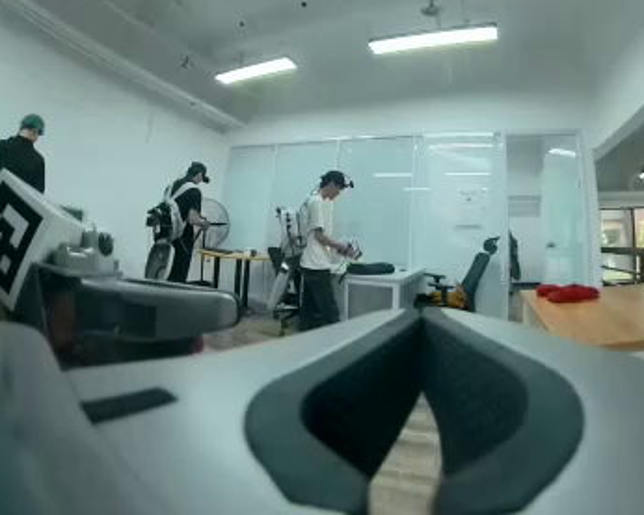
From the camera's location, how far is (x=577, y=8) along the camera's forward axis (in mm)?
1352

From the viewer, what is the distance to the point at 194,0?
2.908 meters

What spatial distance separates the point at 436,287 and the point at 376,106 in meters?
2.626

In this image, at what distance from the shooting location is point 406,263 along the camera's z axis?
337.7 cm

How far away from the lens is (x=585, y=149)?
2.104m

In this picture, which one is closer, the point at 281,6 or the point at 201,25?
the point at 281,6

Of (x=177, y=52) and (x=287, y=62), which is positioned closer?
(x=287, y=62)

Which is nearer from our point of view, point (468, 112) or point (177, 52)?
point (468, 112)

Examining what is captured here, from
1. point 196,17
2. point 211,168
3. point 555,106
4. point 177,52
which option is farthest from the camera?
point 211,168

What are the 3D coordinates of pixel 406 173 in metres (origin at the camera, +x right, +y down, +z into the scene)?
(1.043, -1.039, 3.342)

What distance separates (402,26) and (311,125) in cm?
205.5

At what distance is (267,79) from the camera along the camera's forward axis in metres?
4.613

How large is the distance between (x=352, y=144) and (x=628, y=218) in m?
6.603

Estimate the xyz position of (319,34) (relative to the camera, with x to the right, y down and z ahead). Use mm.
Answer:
(-250, -2985, 3159)

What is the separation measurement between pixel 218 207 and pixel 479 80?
450.7 centimetres

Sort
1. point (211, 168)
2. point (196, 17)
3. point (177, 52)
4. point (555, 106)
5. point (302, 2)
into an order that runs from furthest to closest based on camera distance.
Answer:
point (211, 168)
point (177, 52)
point (196, 17)
point (302, 2)
point (555, 106)

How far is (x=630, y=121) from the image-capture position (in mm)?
1275

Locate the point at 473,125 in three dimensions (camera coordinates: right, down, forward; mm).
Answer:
(1837, -1601, 2852)

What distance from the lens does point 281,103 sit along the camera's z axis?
4529 mm

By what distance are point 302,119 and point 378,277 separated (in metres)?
2.998

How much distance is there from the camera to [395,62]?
335.2 cm

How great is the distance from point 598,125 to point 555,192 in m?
1.051

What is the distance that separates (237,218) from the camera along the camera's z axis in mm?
4924
